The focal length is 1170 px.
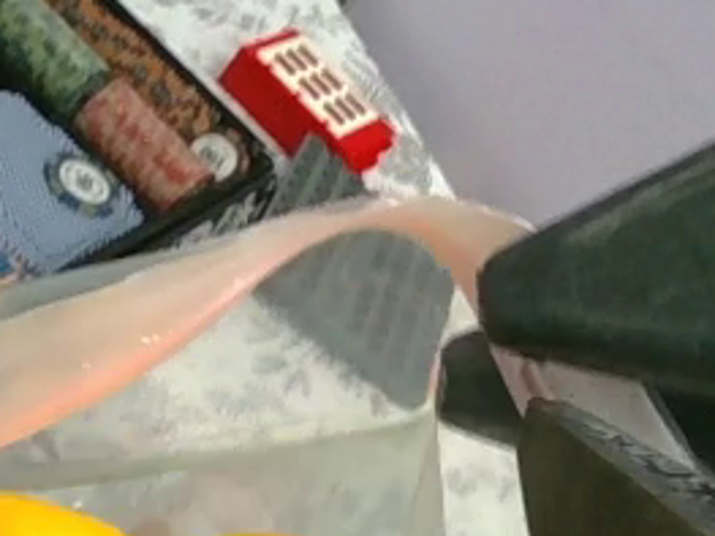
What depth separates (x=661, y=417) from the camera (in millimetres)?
159

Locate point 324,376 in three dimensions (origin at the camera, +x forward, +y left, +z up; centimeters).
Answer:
(60.6, 1.9, -5.6)

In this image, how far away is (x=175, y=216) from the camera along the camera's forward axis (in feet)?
1.839

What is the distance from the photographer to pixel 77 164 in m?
0.551

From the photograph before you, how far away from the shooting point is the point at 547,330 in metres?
0.146

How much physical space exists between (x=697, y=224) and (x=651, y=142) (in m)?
0.619

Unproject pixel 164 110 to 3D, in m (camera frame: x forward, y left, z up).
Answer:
(0.608, 0.103, 0.083)

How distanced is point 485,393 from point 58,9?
50.7cm

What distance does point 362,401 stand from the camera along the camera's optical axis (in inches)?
24.05

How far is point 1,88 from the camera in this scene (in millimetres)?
580

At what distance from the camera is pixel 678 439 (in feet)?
0.535

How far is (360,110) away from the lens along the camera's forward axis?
747 millimetres

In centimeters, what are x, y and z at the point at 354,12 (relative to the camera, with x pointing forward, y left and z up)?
(92.4, 0.6, 19.9)

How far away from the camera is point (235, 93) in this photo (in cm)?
72.0
